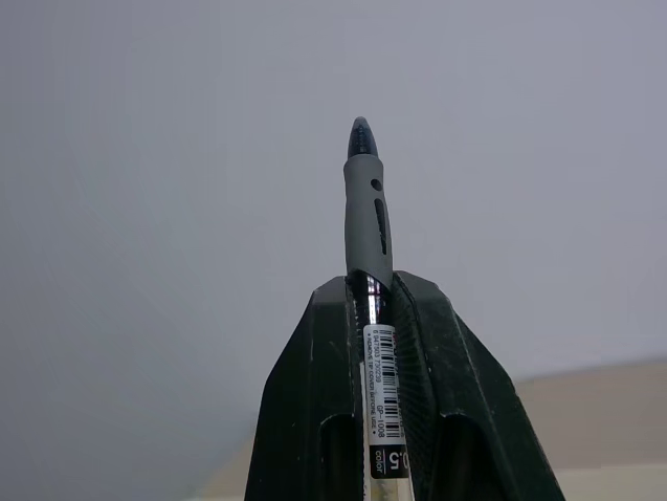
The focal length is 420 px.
Depth estimate for point (315, 333), please. No need to be exact. Reply in plain English.
Approximately 72 millimetres.
how far apart point (438, 319) and point (396, 384)
No need to be exact. Reply in plain English.
They're about 17 millimetres apart.
What's the depth of point (396, 384) in this frame? No need to be exact. Reply in plain English.
82 millimetres or so.
Estimate the camera's range to point (319, 362). No need to be exact. Reply in plain English.
The camera is 66 millimetres from point (319, 362).
From point (417, 432), how far is point (315, 333)? No need to be exact. Reply in plain English.
My estimate is 23 millimetres.
how far away is point (525, 423) from the camera in this shot
No need to be exact. Reply in plain English.
Roughly 59 millimetres.
what depth is point (438, 319) at
No need to be exact. Reply in plain English.
Around 74 millimetres.
i need the depth for point (417, 432)
No need to be exact. Reply in plain English.
The depth is 67 millimetres.
